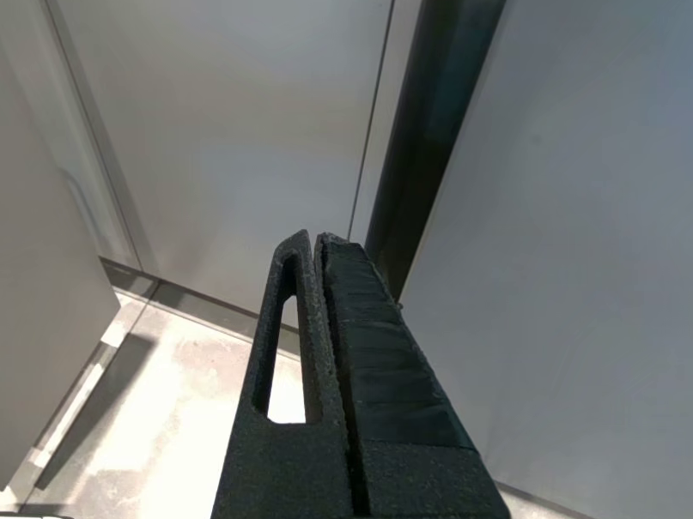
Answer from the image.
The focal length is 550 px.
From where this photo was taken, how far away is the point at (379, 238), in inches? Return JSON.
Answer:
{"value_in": 24.6}
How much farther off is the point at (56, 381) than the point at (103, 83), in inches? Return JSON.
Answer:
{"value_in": 8.7}
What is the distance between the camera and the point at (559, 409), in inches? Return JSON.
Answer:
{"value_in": 31.0}
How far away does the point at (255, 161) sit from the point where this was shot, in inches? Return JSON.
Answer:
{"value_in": 25.6}
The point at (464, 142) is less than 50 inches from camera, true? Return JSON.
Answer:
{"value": true}
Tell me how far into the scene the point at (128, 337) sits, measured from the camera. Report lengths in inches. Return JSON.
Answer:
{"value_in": 41.1}
